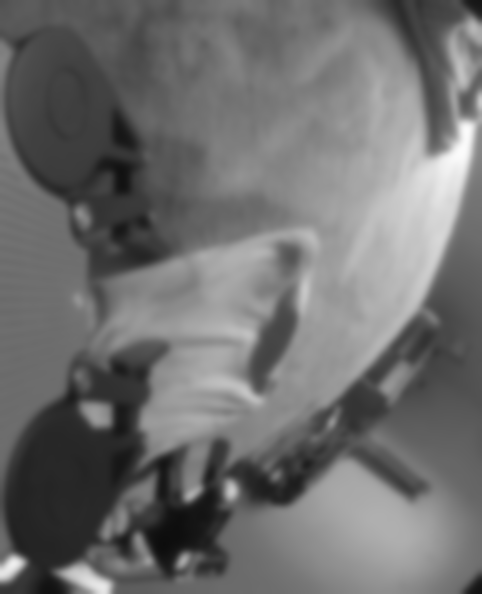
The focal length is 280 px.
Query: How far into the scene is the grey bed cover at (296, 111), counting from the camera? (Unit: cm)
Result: 14.5 centimeters
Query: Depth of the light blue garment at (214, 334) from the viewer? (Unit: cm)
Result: 20.9 centimeters
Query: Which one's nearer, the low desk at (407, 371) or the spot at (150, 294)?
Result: the spot at (150, 294)
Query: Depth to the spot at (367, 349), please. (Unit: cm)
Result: 64.3 centimeters
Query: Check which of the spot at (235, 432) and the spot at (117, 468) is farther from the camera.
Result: the spot at (235, 432)
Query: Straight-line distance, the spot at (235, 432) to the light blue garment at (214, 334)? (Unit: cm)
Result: 26.4 centimeters
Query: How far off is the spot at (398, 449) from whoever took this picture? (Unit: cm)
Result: 142.8 centimeters
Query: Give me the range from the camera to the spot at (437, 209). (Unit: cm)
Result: 46.5 centimeters
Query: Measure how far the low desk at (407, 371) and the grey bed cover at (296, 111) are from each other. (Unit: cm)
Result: 168.5 centimeters
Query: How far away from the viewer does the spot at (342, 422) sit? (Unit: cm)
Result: 56.6 centimeters
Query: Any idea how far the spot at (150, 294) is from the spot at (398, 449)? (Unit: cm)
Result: 203.7 centimeters
